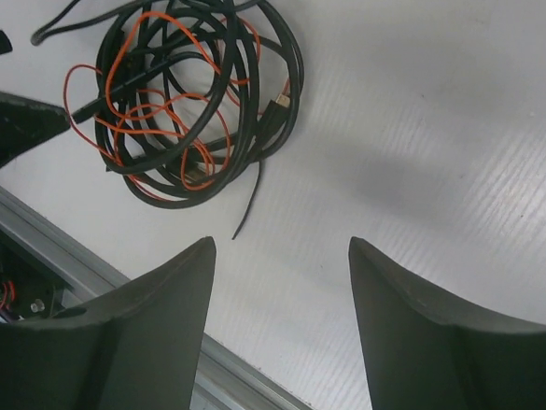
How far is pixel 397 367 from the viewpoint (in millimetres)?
87

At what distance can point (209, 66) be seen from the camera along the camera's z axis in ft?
0.832

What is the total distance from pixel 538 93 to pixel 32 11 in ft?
1.285

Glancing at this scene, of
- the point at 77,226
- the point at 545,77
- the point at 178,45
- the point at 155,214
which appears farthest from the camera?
the point at 77,226

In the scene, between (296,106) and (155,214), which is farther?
(155,214)

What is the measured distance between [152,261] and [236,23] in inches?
7.82

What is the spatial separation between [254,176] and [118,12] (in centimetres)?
16.7

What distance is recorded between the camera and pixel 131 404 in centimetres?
7.3

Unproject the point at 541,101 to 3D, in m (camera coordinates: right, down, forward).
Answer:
(0.134, -0.052, 0.176)

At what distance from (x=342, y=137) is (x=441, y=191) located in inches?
2.60

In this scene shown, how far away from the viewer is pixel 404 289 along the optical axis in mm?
91

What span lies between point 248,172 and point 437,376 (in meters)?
0.203

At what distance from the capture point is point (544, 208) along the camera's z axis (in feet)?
0.599

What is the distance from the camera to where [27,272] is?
14.81 inches

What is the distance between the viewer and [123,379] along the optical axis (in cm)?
6.8

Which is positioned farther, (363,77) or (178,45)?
(178,45)

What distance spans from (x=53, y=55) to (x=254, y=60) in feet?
0.703

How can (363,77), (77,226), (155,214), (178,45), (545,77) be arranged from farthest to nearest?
(77,226) → (155,214) → (178,45) → (363,77) → (545,77)

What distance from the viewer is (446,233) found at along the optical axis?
0.205m

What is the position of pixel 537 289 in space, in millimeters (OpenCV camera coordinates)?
(142, 46, 190)

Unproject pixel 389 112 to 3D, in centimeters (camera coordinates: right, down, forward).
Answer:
(6.7, -5.3, 20.8)

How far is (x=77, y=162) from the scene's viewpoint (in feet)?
1.083

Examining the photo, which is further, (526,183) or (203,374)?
(203,374)
